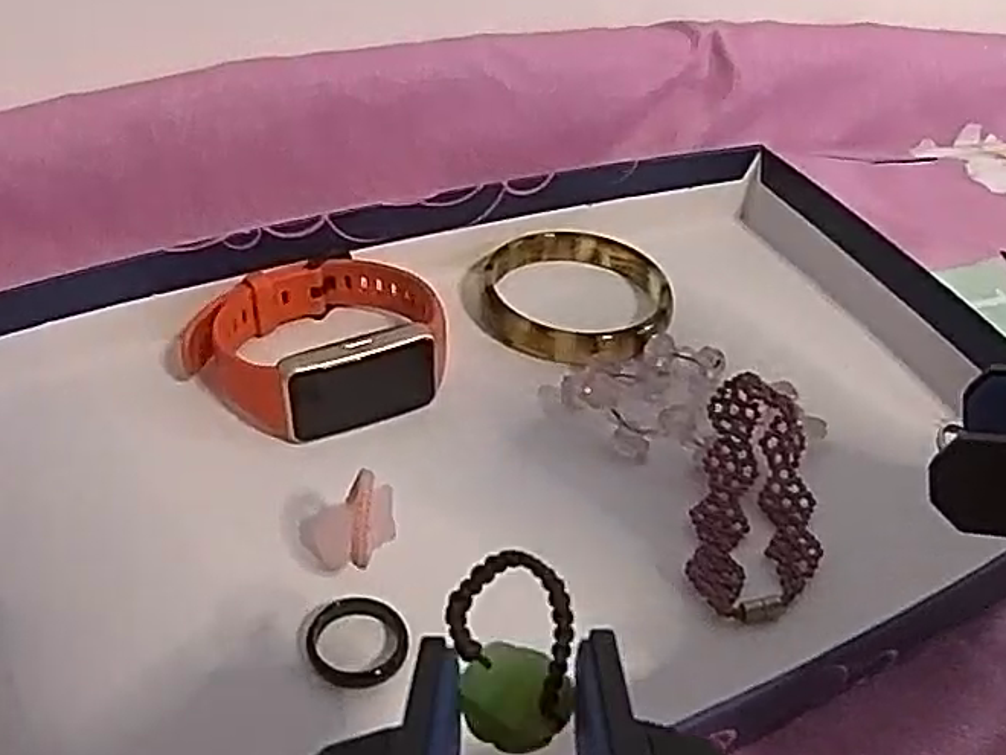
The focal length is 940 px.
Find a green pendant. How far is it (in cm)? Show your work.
Location: (506, 710)
Opposite edges: (491, 643), (525, 753)
Apparent size = √((525 − 491)² + (753 − 643)²) = 115 px
Physical size ≈ 1.6 cm
Distance from the camera = focal length × physical size / apparent size = 940 × 1.6 / 115 = 13.1 cm
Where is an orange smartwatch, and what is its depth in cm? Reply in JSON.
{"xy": [363, 380], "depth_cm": 24.1}
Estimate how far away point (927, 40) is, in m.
0.462
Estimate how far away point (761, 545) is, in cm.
23.0
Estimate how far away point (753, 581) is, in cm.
22.2
